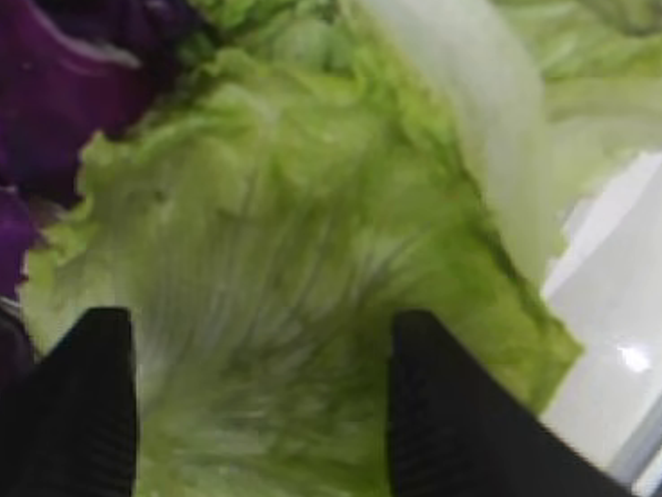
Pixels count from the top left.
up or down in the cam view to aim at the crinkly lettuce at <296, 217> up
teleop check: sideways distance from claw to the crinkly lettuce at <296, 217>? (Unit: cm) right by 0.5
